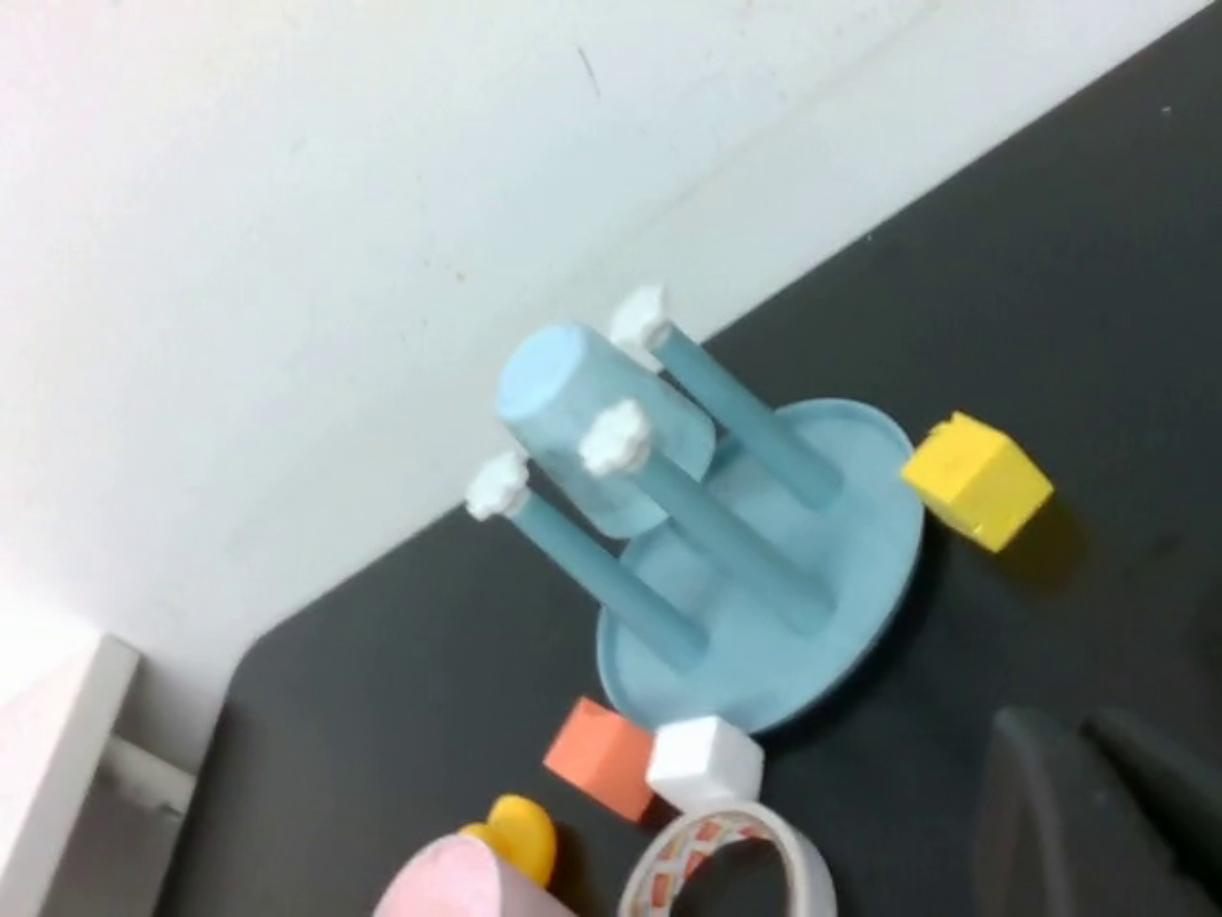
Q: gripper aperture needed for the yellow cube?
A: Best guess: 4.3 cm.
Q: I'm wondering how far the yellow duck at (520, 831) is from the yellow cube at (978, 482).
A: Just about 22.1 cm.
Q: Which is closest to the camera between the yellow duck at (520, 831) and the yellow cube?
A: It looks like the yellow cube is nearer.
